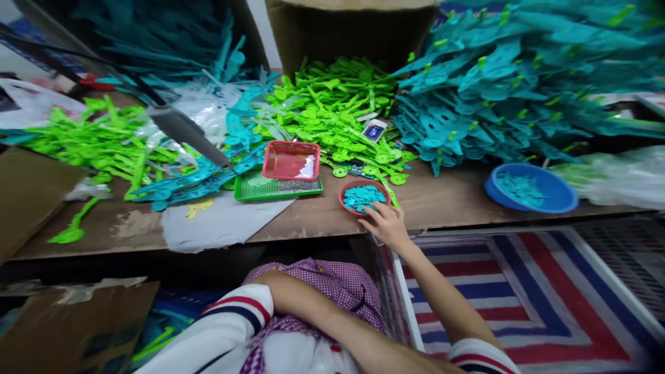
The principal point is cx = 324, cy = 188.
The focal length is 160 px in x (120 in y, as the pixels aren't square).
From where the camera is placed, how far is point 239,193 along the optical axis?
470mm

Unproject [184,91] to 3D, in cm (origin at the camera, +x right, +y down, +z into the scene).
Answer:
(-47.8, -44.0, 55.7)

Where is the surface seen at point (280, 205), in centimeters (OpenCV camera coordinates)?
(-12.8, 6.3, 47.0)

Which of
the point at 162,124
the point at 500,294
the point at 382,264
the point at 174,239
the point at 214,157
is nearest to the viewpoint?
the point at 162,124

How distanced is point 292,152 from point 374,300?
1.962 feet

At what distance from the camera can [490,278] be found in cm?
100.4

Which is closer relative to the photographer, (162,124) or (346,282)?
(162,124)

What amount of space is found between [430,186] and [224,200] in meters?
0.637

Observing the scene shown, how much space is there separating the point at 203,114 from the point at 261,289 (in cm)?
67.7

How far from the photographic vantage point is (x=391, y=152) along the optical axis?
0.526 meters

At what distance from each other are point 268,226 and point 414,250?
35.5 cm

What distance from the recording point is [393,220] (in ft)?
1.215

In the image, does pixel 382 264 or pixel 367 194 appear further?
pixel 382 264

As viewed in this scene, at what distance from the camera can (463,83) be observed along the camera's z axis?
1.077 ft

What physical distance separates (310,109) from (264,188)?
1.424 ft

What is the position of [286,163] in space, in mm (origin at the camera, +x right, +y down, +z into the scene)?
(-117, -101, 496)

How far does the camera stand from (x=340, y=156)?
50.6 centimetres

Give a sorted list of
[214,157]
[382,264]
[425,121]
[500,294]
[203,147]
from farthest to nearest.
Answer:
[500,294] → [382,264] → [425,121] → [214,157] → [203,147]

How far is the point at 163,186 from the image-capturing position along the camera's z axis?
0.459 meters

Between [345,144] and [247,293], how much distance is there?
1.727 ft

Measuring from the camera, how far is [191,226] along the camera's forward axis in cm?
43.9

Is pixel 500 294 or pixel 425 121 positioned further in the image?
pixel 500 294

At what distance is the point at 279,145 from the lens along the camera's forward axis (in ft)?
1.651
